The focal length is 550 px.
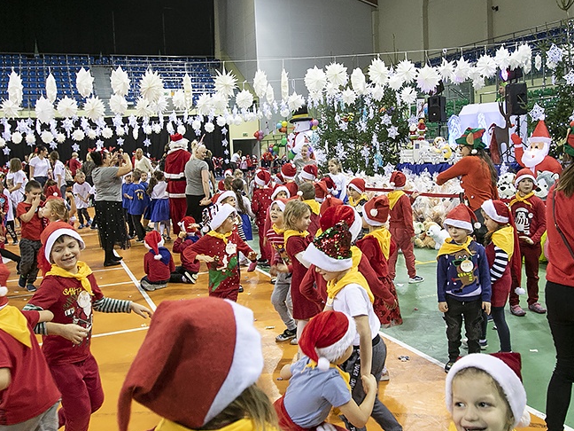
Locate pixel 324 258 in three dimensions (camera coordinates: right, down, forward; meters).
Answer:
(0.20, 0.23, 2.94)

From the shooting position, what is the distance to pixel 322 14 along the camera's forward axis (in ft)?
75.2

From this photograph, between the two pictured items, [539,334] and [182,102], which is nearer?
[539,334]

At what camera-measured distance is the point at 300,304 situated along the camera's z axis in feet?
13.9

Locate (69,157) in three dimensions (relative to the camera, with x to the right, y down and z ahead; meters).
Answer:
(-8.36, -2.25, 21.72)

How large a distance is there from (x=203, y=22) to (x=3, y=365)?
25.4 meters

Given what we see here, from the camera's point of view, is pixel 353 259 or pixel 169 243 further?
pixel 169 243

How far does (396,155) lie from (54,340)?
10.6 metres

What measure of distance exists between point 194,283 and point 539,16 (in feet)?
44.6

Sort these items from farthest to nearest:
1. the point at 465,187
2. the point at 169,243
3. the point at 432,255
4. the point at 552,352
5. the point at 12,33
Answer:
the point at 12,33
the point at 169,243
the point at 432,255
the point at 465,187
the point at 552,352

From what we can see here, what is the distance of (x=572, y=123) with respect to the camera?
2.78m

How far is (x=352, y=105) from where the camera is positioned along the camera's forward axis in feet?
46.5

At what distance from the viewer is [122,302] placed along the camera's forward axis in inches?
117

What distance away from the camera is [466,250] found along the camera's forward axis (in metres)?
3.84

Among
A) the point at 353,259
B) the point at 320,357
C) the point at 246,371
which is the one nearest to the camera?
the point at 246,371

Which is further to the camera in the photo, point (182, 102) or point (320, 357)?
point (182, 102)

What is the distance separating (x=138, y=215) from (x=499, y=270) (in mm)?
7984

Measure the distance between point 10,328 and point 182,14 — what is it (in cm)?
2503

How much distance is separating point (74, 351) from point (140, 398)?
2151 mm

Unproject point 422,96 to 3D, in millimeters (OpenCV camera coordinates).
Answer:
(3616, -3167, 14322)

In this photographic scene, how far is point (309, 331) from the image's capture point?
7.33 feet

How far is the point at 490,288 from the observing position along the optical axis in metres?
3.90

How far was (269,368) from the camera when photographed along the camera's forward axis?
450cm
